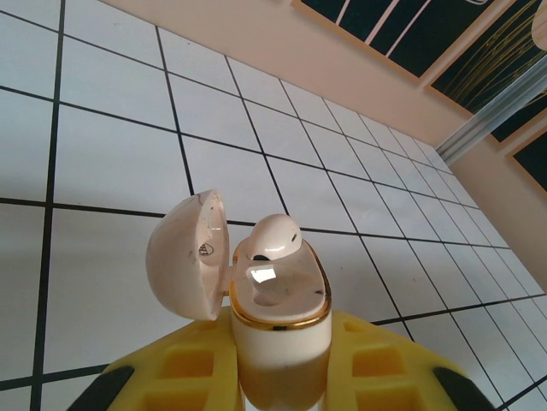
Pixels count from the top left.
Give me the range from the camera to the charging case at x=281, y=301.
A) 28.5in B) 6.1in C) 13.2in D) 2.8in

D

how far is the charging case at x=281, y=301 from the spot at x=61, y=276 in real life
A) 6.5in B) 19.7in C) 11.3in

A

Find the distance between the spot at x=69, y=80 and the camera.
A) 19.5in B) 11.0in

B

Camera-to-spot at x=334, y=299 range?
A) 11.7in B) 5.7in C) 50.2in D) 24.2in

A

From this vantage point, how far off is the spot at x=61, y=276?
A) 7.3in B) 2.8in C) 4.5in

A

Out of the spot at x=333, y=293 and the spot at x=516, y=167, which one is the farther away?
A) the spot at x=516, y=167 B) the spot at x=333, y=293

A

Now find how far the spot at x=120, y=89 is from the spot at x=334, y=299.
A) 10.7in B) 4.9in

A

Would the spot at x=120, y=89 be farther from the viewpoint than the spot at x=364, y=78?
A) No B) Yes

A

